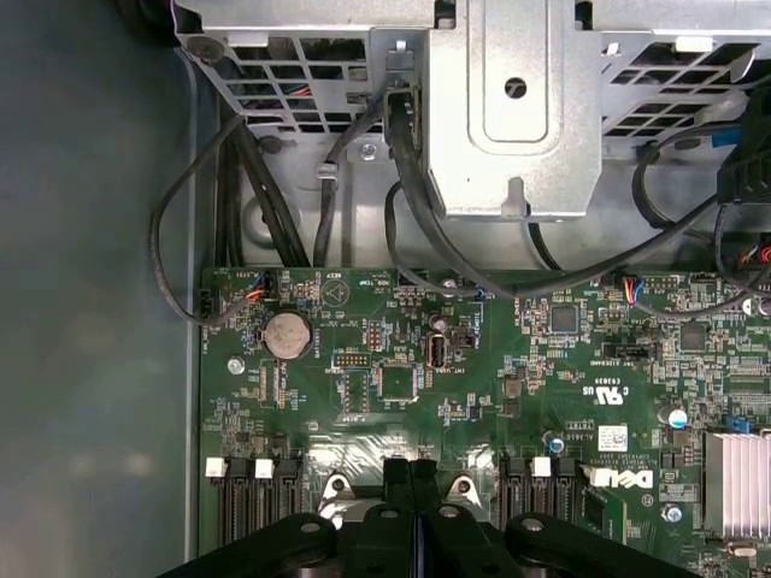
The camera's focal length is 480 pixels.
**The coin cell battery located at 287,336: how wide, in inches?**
0.8 in

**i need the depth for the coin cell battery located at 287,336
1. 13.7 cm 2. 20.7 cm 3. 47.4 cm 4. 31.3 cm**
2.

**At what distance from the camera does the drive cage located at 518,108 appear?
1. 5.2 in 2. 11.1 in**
1.

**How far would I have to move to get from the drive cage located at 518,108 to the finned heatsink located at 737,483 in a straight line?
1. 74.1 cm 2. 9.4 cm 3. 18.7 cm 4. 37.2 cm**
3.

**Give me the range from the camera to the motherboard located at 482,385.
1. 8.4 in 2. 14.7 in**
1.

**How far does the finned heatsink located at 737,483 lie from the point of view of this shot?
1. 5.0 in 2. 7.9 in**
2.

